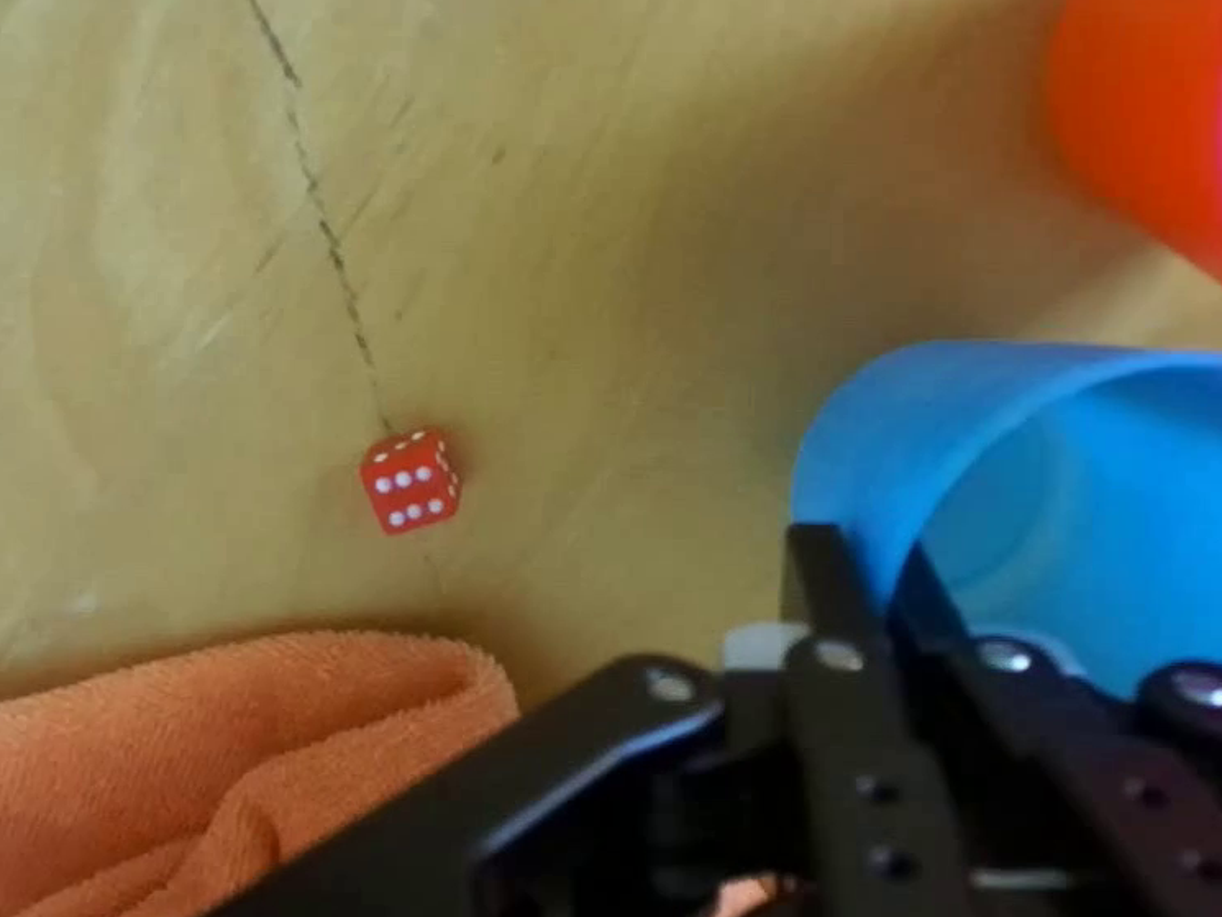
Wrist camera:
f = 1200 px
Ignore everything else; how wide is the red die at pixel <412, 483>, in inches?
0.7
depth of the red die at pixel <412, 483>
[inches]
9.1
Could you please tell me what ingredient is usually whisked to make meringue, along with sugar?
Egg whites
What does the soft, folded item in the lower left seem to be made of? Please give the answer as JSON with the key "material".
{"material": "terry cloth"}
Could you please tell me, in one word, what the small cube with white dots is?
Die
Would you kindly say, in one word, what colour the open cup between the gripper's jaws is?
Blue
